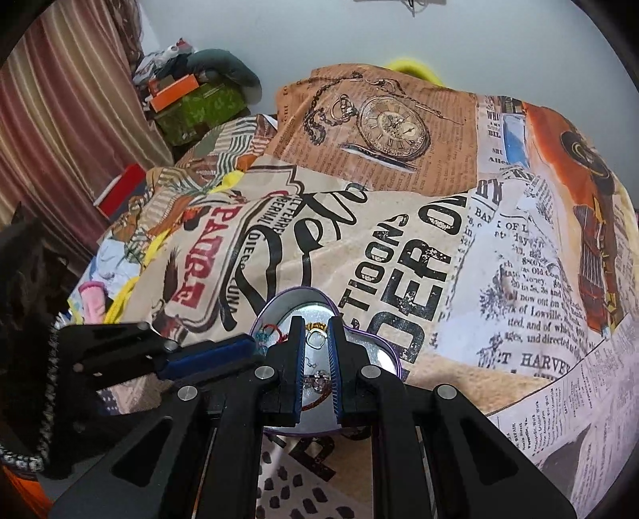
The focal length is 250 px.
Question: Please tell me the depth of pixel (241, 270) as seen from the camera. No need to be exact.
Answer: 0.21 m

Question: How far apart, point to point, are pixel (311, 377) and pixel (132, 111)? No need to be exact.
Answer: 1.80 m

Question: Identify whichever of pixel (473, 391) and pixel (249, 106) lies farther from the camera.
Answer: Pixel (249, 106)

Question: So which is further, pixel (311, 377) or pixel (132, 111)?
Answer: Pixel (132, 111)

